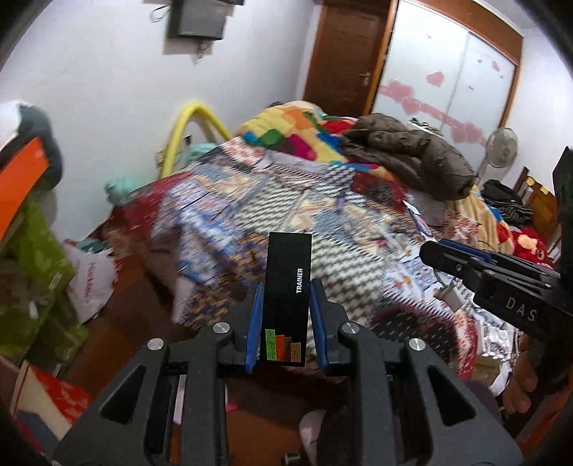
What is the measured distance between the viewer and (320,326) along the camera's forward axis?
0.082 m

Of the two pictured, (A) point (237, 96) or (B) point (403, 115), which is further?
(B) point (403, 115)

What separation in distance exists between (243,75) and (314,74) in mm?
1455

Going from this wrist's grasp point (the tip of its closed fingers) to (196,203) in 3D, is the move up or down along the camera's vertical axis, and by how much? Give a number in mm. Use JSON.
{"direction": "up", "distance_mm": 93}

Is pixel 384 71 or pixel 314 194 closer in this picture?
pixel 314 194

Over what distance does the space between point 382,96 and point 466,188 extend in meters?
1.804

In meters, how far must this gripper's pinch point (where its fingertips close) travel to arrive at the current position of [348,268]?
0.323

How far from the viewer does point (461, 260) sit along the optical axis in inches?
4.32

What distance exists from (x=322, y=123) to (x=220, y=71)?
35.07 inches

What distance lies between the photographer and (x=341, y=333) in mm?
75

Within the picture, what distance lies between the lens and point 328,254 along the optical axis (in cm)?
44.5

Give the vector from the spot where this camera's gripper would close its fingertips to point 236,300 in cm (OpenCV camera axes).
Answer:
(-10.2, 10.8, 29.7)

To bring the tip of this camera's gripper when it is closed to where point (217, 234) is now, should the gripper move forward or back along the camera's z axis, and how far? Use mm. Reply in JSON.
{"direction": "forward", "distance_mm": 279}

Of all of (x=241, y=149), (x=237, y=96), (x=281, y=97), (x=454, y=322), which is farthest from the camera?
(x=281, y=97)

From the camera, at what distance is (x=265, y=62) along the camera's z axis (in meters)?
1.639

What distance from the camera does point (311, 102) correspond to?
2687mm

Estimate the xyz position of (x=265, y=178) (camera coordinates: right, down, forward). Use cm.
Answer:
(-6.0, -14.6, 59.8)

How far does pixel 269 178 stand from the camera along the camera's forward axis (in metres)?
0.605

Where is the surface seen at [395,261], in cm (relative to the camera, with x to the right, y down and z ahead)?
(24.9, 7.0, 45.8)

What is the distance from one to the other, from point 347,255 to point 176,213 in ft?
1.197

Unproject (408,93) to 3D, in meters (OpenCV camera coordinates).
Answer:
(1.238, -1.408, 1.664)

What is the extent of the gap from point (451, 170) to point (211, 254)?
70.6 cm

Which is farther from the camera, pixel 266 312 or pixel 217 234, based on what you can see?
pixel 217 234

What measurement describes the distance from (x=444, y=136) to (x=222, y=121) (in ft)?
7.298

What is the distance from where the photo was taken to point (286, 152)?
0.820 meters

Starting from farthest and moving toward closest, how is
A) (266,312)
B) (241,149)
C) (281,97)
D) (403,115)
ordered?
(281,97) > (403,115) > (241,149) > (266,312)

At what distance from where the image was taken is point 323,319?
0.085 m
